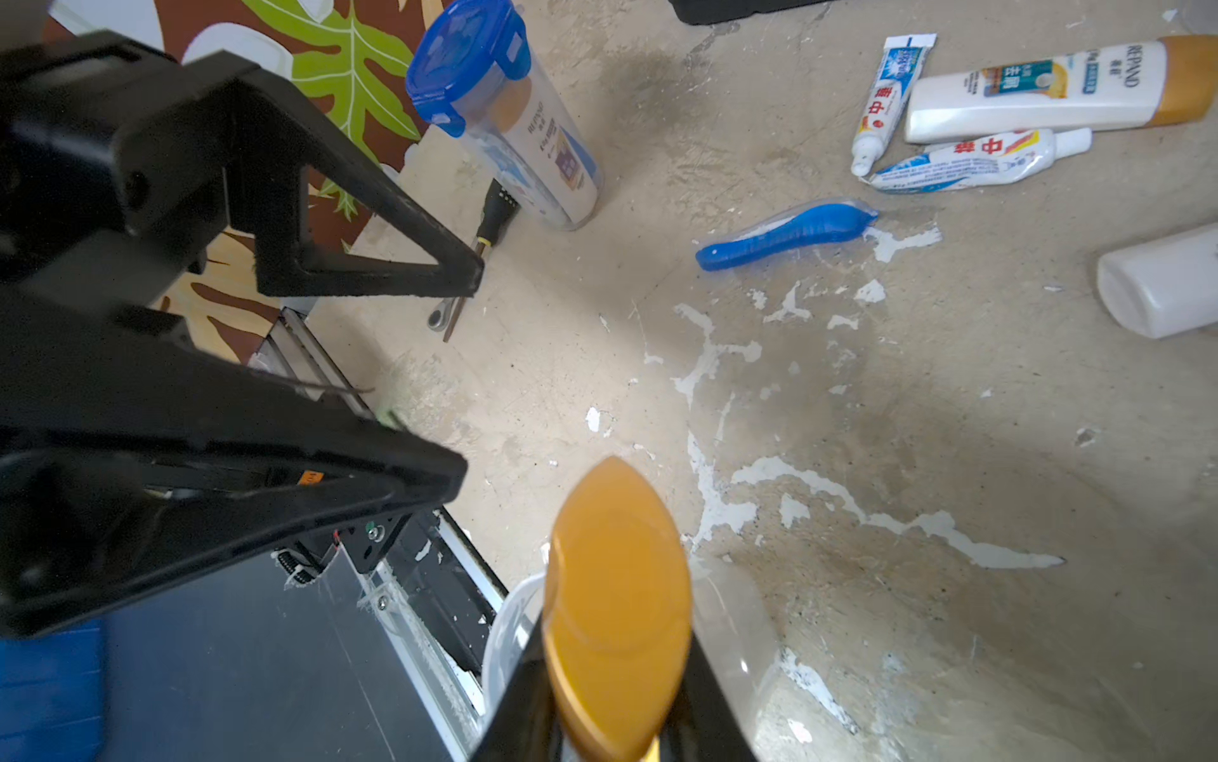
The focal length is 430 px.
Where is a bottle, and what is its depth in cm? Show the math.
Pixel: (1034, 99)
Edge pixels: (1058, 56), (1066, 128)
Apparent span = sqrt((1066 - 1058)**2 + (128 - 56)**2) = 72 px
Real span ~ 3.6 cm
Distance = focal length * real span / apparent span = 430 * 3.6 / 72 = 21.5 cm
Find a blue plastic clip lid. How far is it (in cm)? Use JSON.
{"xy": [476, 38], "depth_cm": 26.1}
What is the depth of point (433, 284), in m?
0.163
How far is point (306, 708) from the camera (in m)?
0.349
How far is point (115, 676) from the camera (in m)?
0.487
